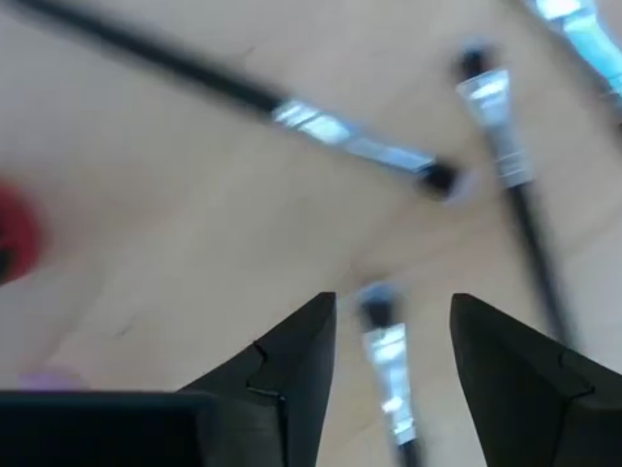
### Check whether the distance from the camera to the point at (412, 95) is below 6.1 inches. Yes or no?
Yes

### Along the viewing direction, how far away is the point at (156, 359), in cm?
Approximately 14.8 centimeters

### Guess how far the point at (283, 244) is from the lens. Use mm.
Approximately 130 millimeters

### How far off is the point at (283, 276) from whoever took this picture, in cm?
Approximately 13.3 centimeters

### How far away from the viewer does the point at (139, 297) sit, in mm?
Approximately 142 millimeters

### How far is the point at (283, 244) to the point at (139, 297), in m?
Approximately 0.052 meters

